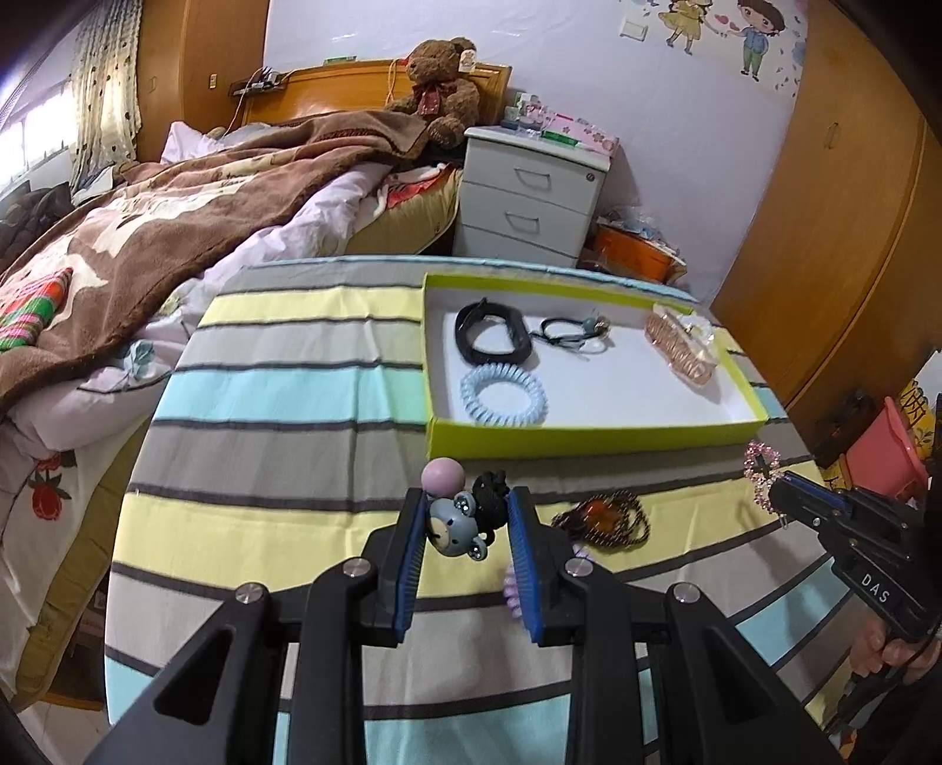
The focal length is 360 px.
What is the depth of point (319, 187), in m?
0.585
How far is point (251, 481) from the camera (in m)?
0.170
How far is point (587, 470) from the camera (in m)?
0.209
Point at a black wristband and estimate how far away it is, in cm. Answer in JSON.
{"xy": [476, 312], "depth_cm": 26.9}
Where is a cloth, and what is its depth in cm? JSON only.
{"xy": [286, 442], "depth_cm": 19.0}
